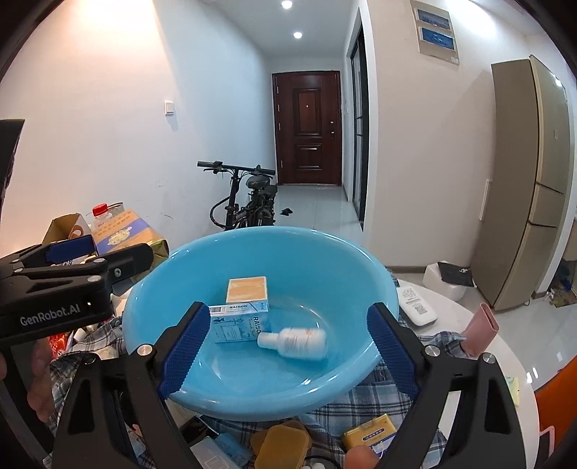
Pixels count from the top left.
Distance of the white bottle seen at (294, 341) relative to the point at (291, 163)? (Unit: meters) 3.918
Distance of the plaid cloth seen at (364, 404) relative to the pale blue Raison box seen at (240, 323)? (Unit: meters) 0.191
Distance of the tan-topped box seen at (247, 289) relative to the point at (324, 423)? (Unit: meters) 0.211
